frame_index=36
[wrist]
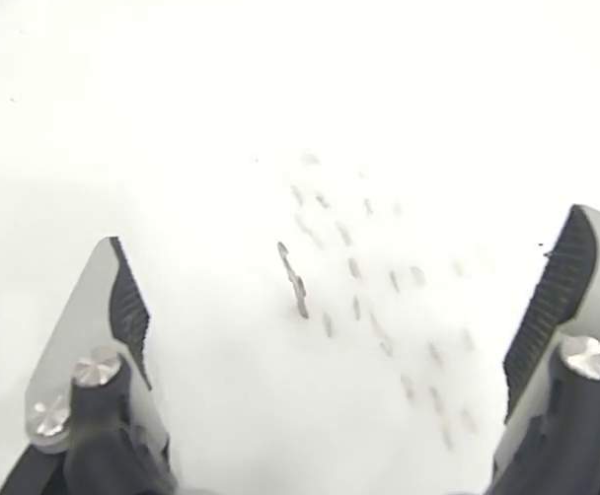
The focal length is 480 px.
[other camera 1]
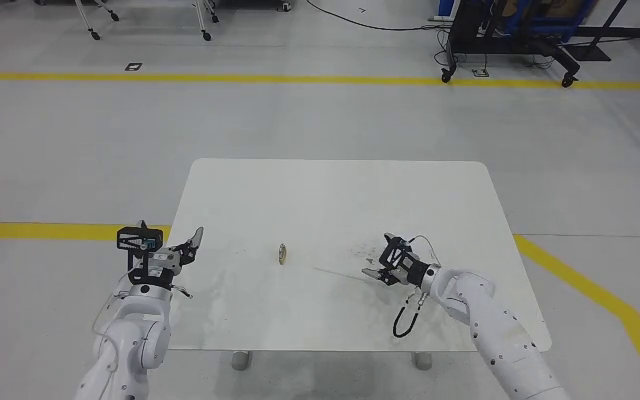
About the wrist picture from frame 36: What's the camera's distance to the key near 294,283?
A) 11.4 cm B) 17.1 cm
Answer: B
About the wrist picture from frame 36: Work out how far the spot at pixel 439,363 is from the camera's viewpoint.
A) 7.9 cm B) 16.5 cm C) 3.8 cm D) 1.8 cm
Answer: B
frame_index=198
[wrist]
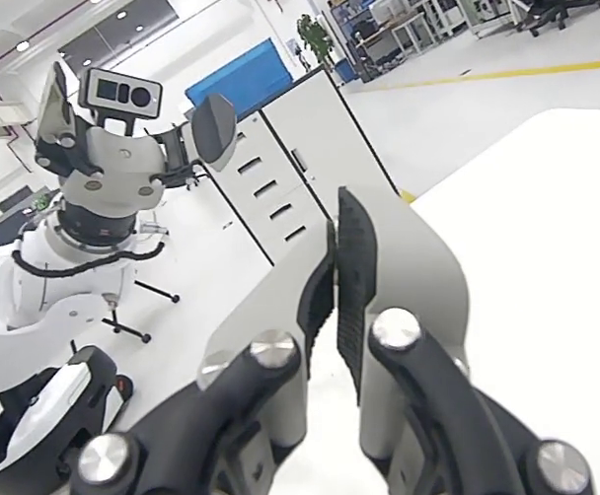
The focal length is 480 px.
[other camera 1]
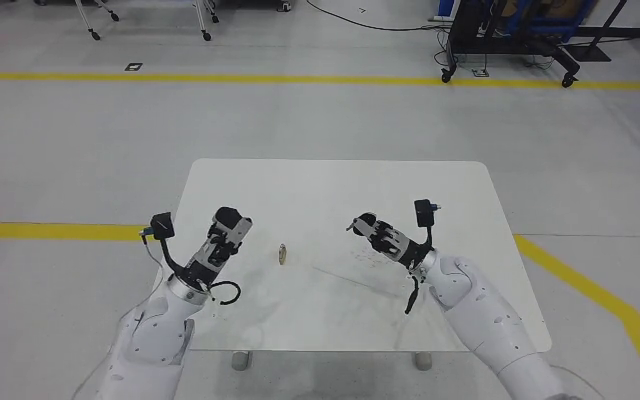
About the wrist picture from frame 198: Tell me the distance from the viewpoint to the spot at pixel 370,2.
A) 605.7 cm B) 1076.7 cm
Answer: A
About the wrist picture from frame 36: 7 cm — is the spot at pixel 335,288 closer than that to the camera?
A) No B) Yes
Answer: A
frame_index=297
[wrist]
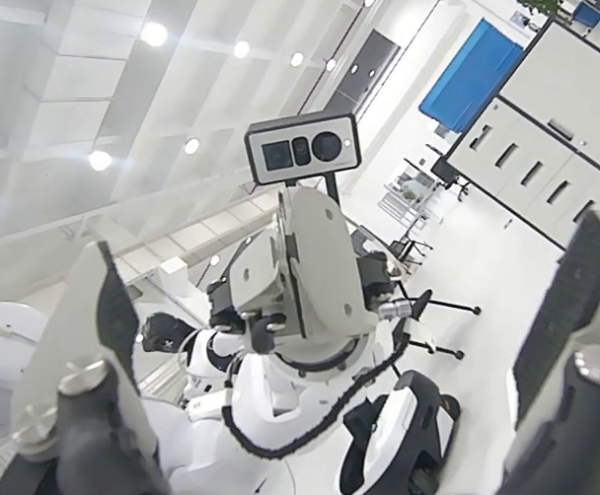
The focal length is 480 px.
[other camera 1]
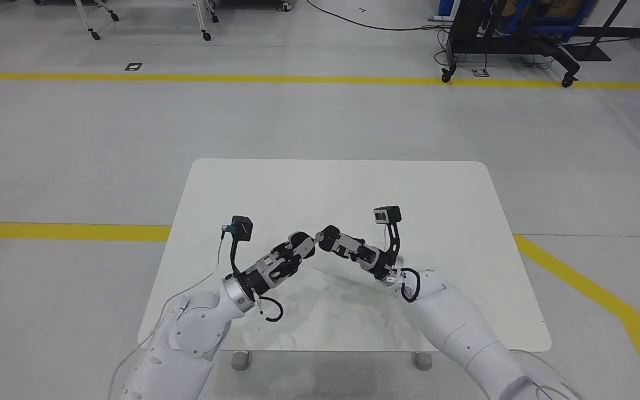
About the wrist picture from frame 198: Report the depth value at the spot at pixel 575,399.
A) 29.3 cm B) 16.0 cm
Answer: A
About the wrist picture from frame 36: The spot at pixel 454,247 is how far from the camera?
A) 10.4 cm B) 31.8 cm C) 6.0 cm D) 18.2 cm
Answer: D
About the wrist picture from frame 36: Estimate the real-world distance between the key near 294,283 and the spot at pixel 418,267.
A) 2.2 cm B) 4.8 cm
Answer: B
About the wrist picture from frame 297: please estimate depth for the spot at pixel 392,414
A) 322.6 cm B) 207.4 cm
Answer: B
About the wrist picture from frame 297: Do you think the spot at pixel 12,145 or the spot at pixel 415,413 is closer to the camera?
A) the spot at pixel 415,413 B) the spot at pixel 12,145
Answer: A
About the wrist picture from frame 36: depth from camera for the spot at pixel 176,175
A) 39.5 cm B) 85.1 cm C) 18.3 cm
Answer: C
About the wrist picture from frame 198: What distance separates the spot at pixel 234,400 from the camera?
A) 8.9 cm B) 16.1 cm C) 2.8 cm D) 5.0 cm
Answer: A
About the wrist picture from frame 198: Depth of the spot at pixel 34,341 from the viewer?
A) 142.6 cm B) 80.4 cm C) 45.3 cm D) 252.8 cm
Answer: C
